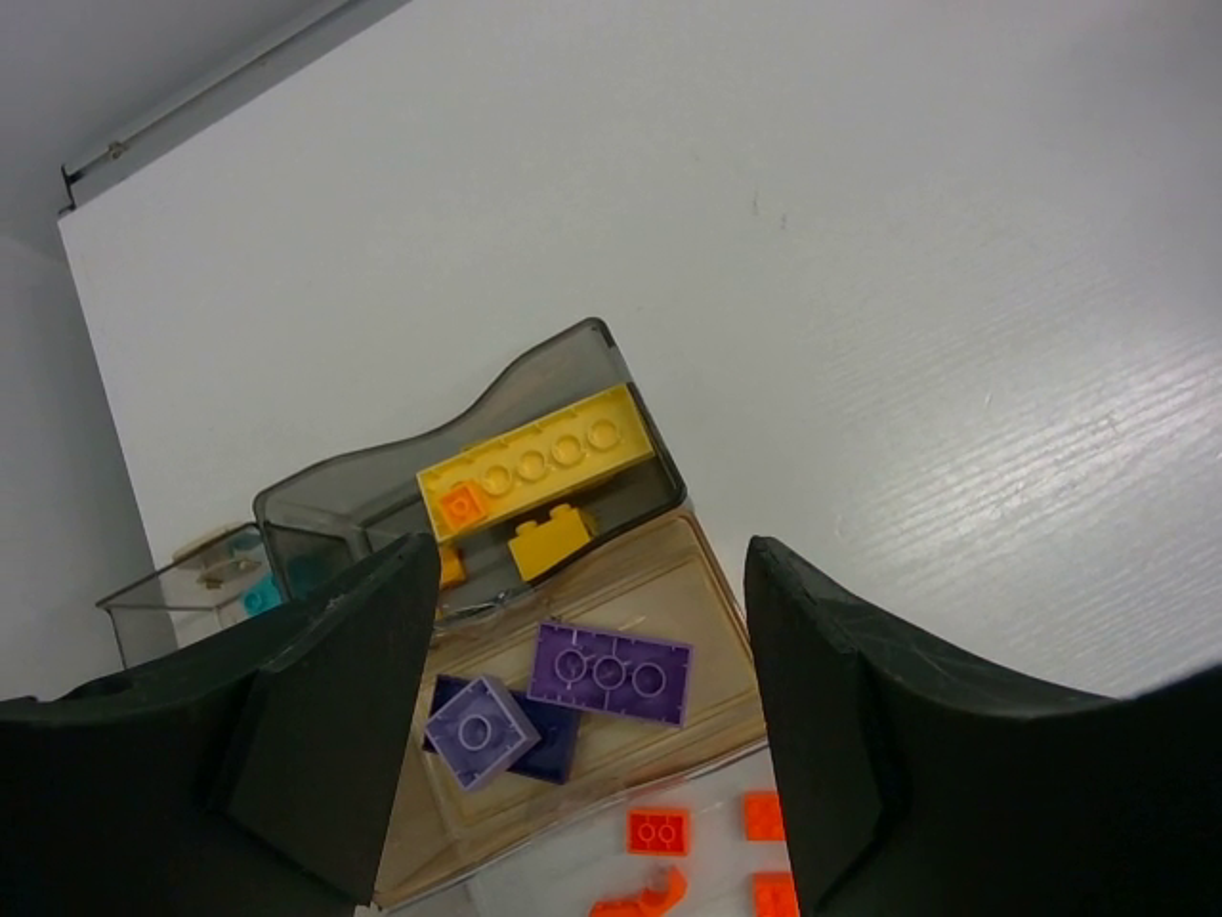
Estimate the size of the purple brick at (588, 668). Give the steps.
True span ≈ 6.1 cm
Endpoints: (535, 660), (685, 685)
Span in the image = √((685 - 535)² + (685 - 660)²) = 152 px
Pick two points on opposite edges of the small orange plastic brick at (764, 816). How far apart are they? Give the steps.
True span ≈ 1.8 cm
Endpoints: (764, 791), (764, 841)
Span in the image = 841 - 791 = 50 px
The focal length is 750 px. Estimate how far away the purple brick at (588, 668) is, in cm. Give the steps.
Distance from the camera = focal length × true span / span in the image = 750 × 6.1 / 152 = 30.1 cm
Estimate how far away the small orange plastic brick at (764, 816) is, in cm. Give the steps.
Distance from the camera = focal length × true span / span in the image = 750 × 1.8 / 50 = 27.0 cm
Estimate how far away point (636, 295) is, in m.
0.350
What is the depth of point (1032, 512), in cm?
29.4
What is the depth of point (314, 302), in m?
0.390
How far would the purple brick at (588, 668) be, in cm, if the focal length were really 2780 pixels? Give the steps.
Distance from the camera = focal length × true span / span in the image = 2780 × 6.1 / 152 = 111.6 cm
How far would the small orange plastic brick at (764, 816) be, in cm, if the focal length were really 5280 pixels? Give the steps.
Distance from the camera = focal length × true span / span in the image = 5280 × 1.8 / 50 = 190.1 cm
